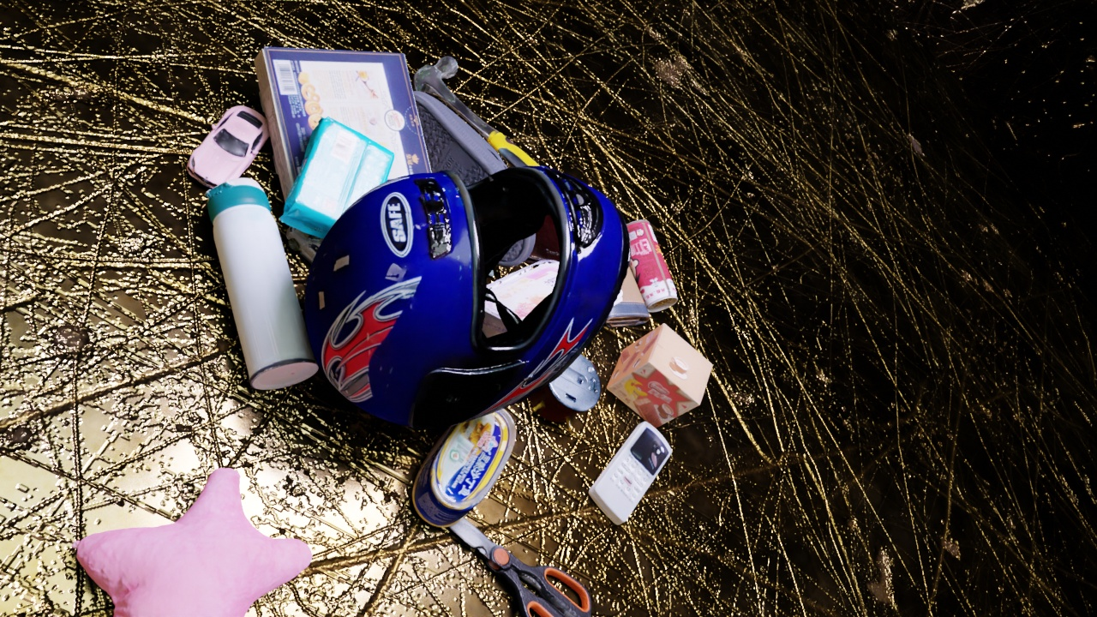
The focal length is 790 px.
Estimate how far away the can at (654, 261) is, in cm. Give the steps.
Edge pixels: (632, 221), (665, 309)
Actual size across the line of sight ≈ 14.2 cm
Size in pixels = √((665 − 632)² + (309 − 221)²) = 94 px
Depth = focal length × actual size ÷ size in pixels = 790 × 14.2 ÷ 94 = 119.3 cm
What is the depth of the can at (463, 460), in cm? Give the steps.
Edge pixels: (503, 409), (427, 523)
Actual size across the line of sight ≈ 14.8 cm
Size in pixels = √((503 − 427)² + (523 − 409)²) = 137 px
Depth = focal length × actual size ÷ size in pixels = 790 × 14.8 ÷ 137 = 85.3 cm
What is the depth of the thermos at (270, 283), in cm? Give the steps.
Edge pixels: (228, 182), (287, 387)
Actual size across the line of sight ≈ 22.1 cm
Size in pixels = √((287 − 228)² + (387 − 182)²) = 213 px
Depth = focal length × actual size ÷ size in pixels = 790 × 22.1 ÷ 213 = 82.0 cm
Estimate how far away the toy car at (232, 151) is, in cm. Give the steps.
Edge pixels: (258, 112), (201, 183)
Actual size across the line of sight ≈ 10.4 cm
Size in pixels = √((258 − 201)² + (183 − 112)²) = 91 px
Depth = focal length × actual size ÷ size in pixels = 790 × 10.4 ÷ 91 = 90.3 cm
